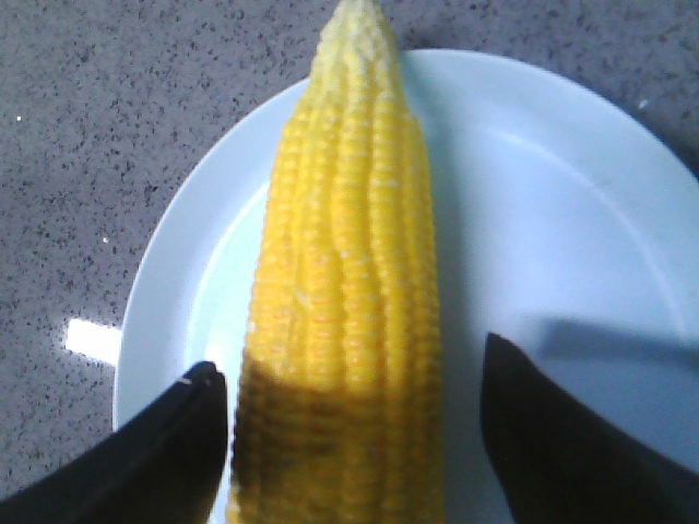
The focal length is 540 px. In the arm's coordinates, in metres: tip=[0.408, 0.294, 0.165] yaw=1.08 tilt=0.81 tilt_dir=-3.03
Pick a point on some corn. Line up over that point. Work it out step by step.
Corn: at (339, 442)
Going straight down, the gripper lands at: (360, 396)
Error right in the image ≈ -0.001 m
Error up in the image ≈ -0.009 m
Image right, in the arm's axes = (cos(yaw), sin(yaw)) = (cos(1.08), sin(1.08)) = (0.471, 0.882)
Image up, in the arm's axes = (-sin(yaw), cos(yaw)) = (-0.882, 0.471)
Move = error right × image right + error up × image up = -0.001 × (0.471, 0.882) + (-0.009) × (-0.882, 0.471) = (0.007, -0.005) m
Goal = tip + move = (0.408, 0.294) + (0.007, -0.005) = (0.415, 0.289) m
Length of the move = √(0.007² + (-0.005)²) = 0.009 m
Already lined up (within 0.02 m)? 0.009 < 0.02, so yes
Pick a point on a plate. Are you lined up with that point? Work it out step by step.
Plate: at (566, 212)
Going straight down, the gripper lands at: (360, 396)
Error right in the image ≈ 0.041 m
Error up in the image ≈ 0.044 m
Image right, in the arm's axes = (cos(yaw), sin(yaw)) = (cos(1.08), sin(1.08)) = (0.471, 0.882)
Image up, in the arm's axes = (-sin(yaw), cos(yaw)) = (-0.882, 0.471)
Move = error right × image right + error up × image up = 0.041 × (0.471, 0.882) + 0.044 × (-0.882, 0.471) = (-0.019, 0.057) m
Goal = tip + move = (0.408, 0.294) + (-0.019, 0.057) = (0.389, 0.351) m
Length of the move = √((-0.019)² + 0.057²) = 0.060 m
Lined up (within 0.02 m)? 0.060 ≥ 0.02, so no
